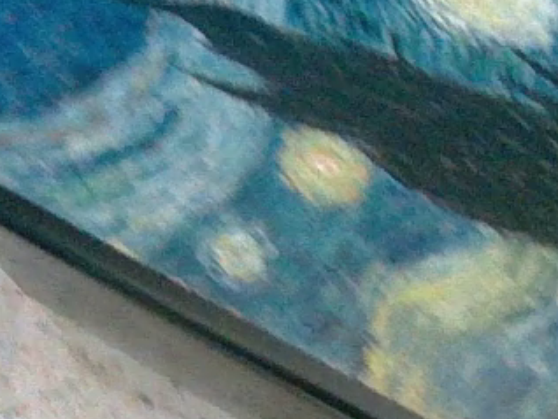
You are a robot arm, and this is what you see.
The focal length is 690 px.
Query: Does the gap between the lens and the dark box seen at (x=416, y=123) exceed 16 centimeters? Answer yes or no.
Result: no
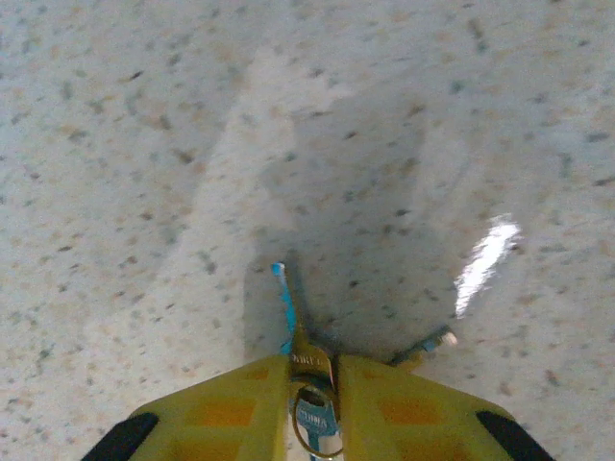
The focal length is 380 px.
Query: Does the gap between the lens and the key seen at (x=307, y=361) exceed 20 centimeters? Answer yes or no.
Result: no
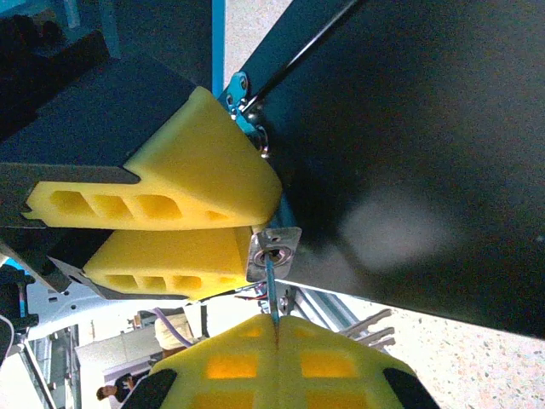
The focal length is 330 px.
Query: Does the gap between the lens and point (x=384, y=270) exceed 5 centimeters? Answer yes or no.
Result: yes
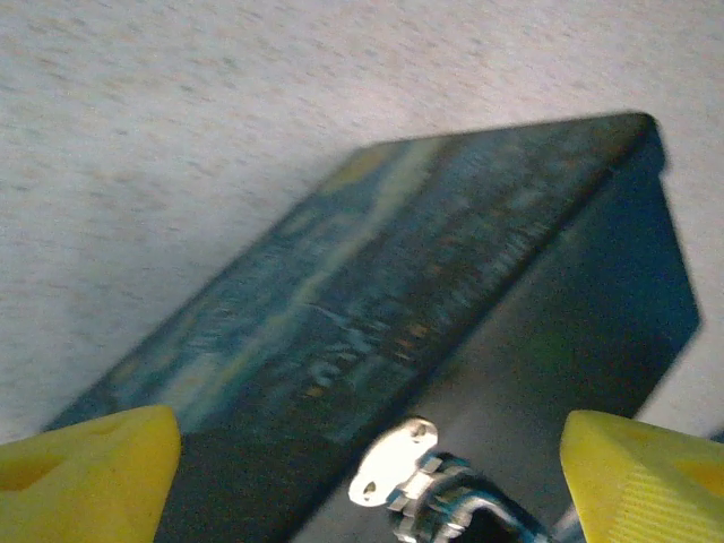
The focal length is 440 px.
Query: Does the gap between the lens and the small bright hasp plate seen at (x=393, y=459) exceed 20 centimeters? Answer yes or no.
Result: no
